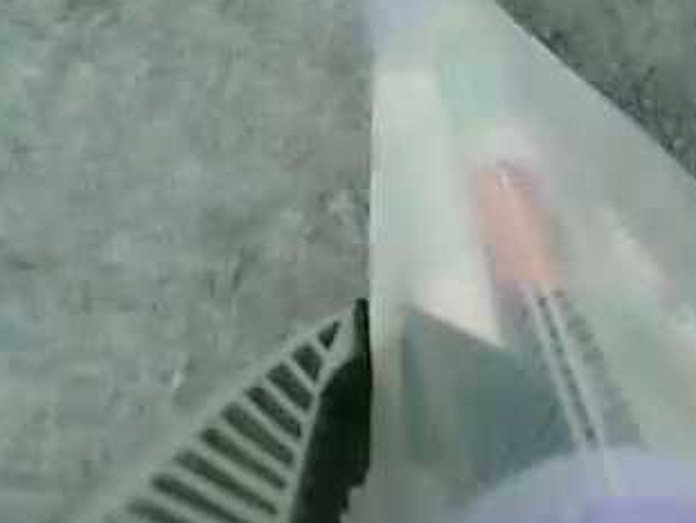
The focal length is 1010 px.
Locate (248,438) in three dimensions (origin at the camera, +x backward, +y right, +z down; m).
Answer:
(-0.105, -0.010, 0.017)

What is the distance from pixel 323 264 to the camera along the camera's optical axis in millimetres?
264

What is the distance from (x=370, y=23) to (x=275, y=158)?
4.2 cm

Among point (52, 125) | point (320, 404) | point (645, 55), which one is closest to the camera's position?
point (320, 404)

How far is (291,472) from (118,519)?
1.7cm

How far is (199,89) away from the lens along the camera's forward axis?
9.92 inches

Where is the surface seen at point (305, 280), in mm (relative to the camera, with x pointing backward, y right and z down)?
(-264, -11, 5)

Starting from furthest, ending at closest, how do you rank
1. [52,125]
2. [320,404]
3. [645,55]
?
[645,55] > [52,125] > [320,404]

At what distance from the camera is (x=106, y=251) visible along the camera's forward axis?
254 mm

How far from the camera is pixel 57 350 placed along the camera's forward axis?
0.256 meters

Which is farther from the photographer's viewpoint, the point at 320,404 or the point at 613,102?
the point at 613,102

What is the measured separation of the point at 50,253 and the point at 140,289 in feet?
0.073

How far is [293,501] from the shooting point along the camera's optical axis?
0.098 metres

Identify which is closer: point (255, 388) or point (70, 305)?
point (255, 388)

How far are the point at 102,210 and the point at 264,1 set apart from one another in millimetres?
64

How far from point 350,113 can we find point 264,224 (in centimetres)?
3.5

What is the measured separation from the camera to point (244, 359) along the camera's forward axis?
0.866ft

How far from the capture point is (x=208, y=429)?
0.106 metres

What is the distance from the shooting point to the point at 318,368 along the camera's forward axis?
4.80 inches

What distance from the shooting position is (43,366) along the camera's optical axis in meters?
0.256

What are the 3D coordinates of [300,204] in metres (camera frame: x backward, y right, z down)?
(-0.261, -0.012, -0.015)

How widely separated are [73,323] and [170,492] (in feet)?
0.547
